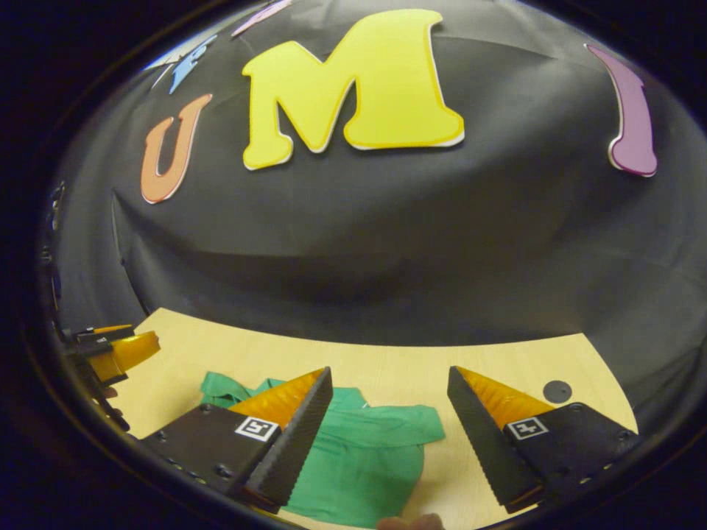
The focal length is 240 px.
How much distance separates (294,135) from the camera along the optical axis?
0.29m

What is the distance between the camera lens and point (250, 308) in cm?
49.8

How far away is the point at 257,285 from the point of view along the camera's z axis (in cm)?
45.0

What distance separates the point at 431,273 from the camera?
0.33 m

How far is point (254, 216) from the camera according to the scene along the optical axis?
373 mm

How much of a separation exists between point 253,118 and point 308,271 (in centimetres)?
32.2

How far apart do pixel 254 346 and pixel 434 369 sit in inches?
13.10

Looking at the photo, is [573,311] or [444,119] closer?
[444,119]

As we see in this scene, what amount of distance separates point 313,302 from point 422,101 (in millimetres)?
401

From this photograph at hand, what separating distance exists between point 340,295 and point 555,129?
17.16 inches

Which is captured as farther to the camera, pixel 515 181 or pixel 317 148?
pixel 317 148

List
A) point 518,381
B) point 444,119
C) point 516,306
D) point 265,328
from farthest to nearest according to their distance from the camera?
1. point 265,328
2. point 516,306
3. point 518,381
4. point 444,119

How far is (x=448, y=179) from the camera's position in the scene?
25.1cm

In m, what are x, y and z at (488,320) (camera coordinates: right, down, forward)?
(0.227, 0.108, 0.342)

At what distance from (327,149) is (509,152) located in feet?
0.77

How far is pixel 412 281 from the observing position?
34.8 cm

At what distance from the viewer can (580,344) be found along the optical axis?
267mm

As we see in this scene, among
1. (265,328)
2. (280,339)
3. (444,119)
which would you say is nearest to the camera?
(444,119)

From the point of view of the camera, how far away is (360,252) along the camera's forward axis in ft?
1.13

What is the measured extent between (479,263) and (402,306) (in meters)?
0.15

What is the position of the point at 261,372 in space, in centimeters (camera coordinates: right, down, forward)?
(-16.6, 20.4, 34.6)

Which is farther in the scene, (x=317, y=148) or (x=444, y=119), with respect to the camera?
(x=317, y=148)

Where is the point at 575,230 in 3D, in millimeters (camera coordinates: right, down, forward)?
(310, -62, 219)
